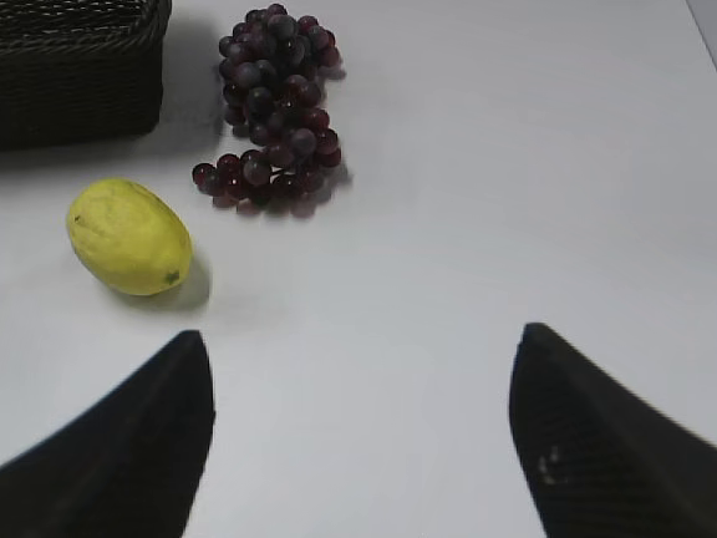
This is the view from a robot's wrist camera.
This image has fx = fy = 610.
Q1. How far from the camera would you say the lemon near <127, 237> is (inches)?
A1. I'd say 14.4in.

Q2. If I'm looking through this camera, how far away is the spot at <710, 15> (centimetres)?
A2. The depth is 57.2cm.

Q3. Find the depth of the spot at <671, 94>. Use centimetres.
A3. The spot at <671, 94> sits about 52.3cm away.

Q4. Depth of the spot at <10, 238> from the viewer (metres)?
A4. About 0.440m.

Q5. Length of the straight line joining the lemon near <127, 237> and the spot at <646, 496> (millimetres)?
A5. About 341mm.

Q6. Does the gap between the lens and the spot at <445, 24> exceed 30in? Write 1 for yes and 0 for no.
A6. 0

